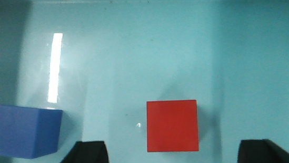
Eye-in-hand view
[request] Any idea how wide the red cube at (172, 125) is (cm)? Number only.
[reply] 3.5
[request] Say which is more distant from the camera: the red cube at (172, 125) or the light blue bin at (273, 49).
[reply] light blue bin
